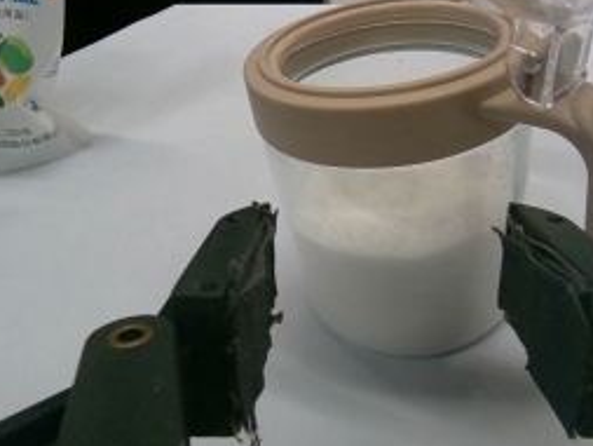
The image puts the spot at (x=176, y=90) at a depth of 39.1 cm.
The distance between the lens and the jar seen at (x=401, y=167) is 11.7 cm.
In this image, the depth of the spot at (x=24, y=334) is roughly 21.8 cm.
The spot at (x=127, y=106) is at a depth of 38.2 cm.
